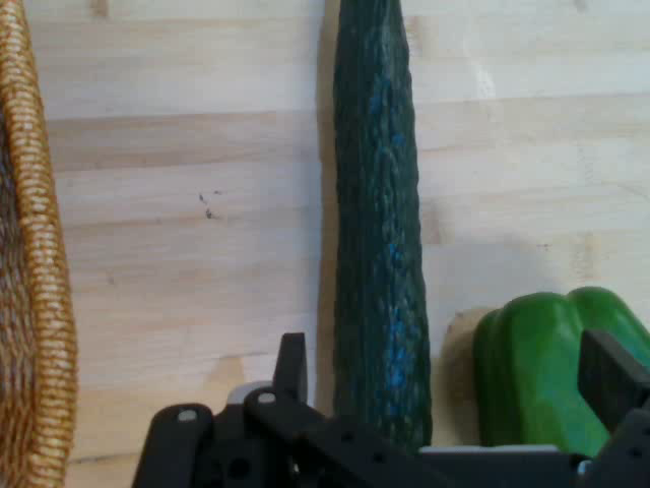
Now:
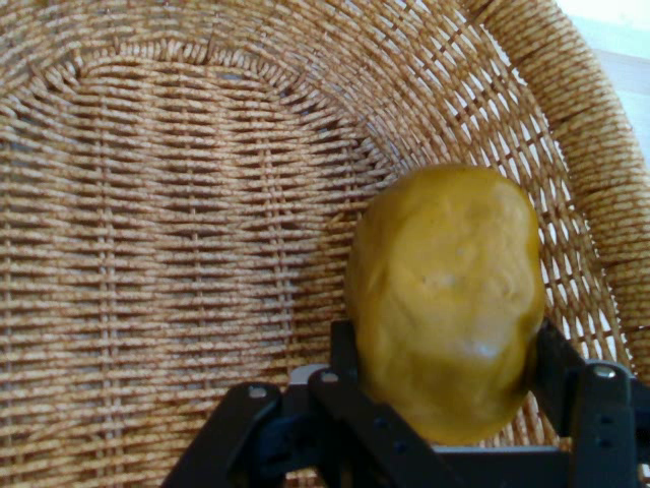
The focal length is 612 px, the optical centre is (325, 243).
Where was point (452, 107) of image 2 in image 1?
out of view
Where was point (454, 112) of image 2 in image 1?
out of view
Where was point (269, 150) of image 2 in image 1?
out of view
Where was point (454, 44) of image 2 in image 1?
out of view
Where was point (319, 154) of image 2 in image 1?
out of view
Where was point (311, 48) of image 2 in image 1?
out of view
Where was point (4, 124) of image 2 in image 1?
out of view
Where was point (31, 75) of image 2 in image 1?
out of view
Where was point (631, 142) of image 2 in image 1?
out of view
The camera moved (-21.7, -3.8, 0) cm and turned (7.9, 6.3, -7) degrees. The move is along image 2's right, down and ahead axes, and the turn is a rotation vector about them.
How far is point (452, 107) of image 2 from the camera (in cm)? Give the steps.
Match in image 1: out of view, so can't triangulate
Depth by eye ≈ 24.6 cm
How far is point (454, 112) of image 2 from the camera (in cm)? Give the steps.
Match in image 1: out of view, so can't triangulate
Depth by eye ≈ 24.5 cm
